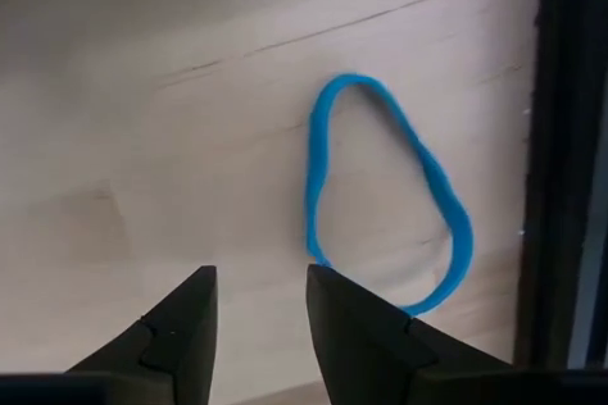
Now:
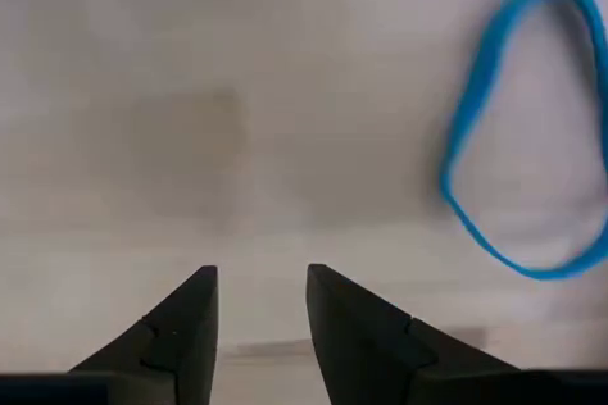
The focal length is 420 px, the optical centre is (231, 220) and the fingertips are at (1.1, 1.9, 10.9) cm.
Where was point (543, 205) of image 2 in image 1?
[398, 249]
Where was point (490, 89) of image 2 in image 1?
[327, 153]
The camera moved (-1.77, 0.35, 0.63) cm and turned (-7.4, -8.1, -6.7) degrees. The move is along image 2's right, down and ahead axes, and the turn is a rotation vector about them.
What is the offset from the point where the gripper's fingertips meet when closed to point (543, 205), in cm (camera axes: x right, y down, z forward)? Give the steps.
In image 1: (398, 249)
Lens distortion: small
Corrected for the turn = (398, 249) rotated by (7.4, 8.1, 6.7) degrees = (469, 219)
Disparity in x = 469 - 543 = -74 px
Pixels from centre = 469 - 231 = 238 px
Depth = (focal length * move right - pixels from centre * move ahead) / disparity = (420 * (-1.77) - 238 * 0.63) / (-74) = (-743.4 - 149.94) / (-74) = -893.34 / (-74) = 12.1 cm
Right of the camera = (x - centre x) * depth / focal length = (543 - 231) * 12.1 / 420 = 9.0 cm
Down from the camera = (y - centre y) * depth / focal length = (205 - 220) * 12.1 / 420 = -0.4 cm
Offset = (right, down, depth) - fingertips = (9.0, -0.4, 12.1) - (1.1, 1.9, 10.9) = (7.9, -2.3, 1.2) cm
Would closing now pinch that exact spot? no
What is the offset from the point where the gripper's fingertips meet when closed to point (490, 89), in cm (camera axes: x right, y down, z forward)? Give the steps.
In image 1: (327, 153)
Lens distortion: small
Corrected for the turn = (327, 153) rotated by (7.4, 8.1, 6.7) degrees = (407, 108)
Disparity in x = 407 - 490 = -83 px
Pixels from centre = 407 - 231 = 176 px
Depth = (focal length * move right - pixels from centre * move ahead) / disparity = (420 * (-1.77) - 176 * 0.63) / (-83) = (-743.4 - 110.88) / (-83) = -854.28 / (-83) = 10.3 cm
Right of the camera = (x - centre x) * depth / focal length = (490 - 231) * 10.3 / 420 = 6.4 cm
Down from the camera = (y - centre y) * depth / focal length = (89 - 220) * 10.3 / 420 = -3.2 cm
Offset = (right, down, depth) - fingertips = (6.4, -3.2, 10.3) - (1.1, 1.9, 10.9) = (5.3, -5.1, -0.6) cm
Would closing now pinch that exact spot? no
